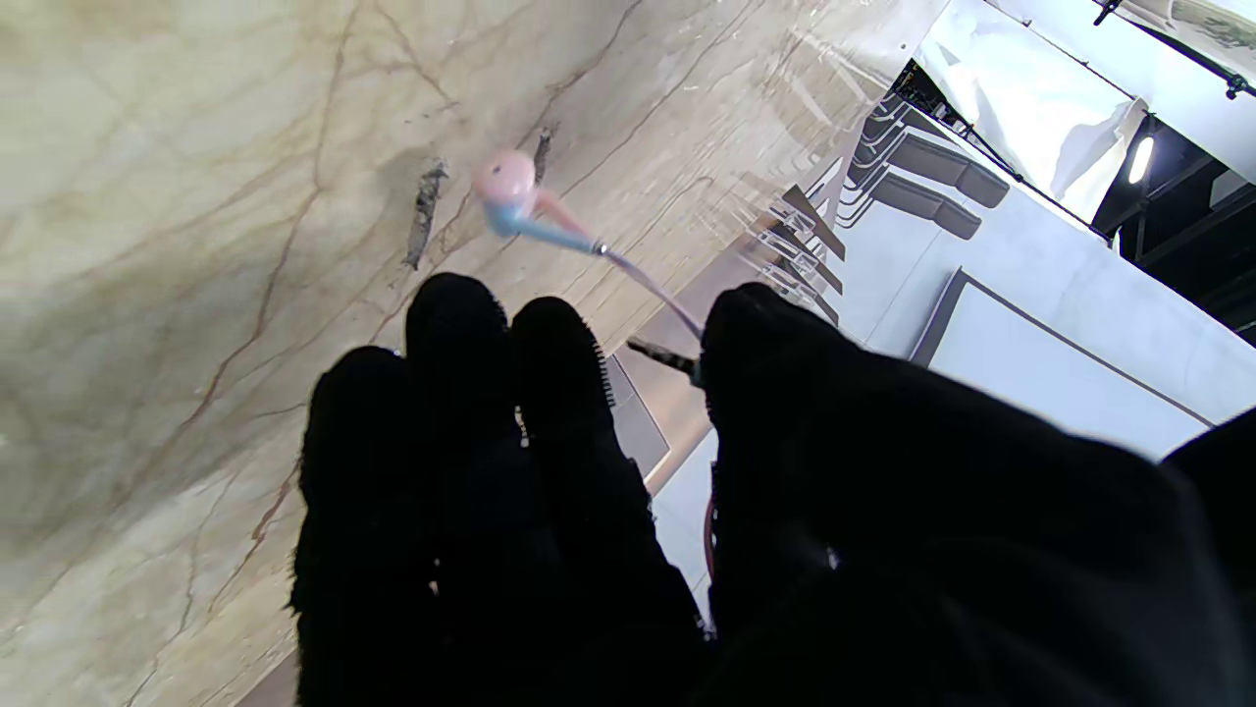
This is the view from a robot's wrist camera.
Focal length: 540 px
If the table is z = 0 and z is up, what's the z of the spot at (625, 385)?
Its height is 2.5 centimetres.
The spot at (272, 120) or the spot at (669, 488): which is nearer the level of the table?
The spot at (272, 120) is lower.
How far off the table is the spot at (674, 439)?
Its height is 10.6 centimetres.
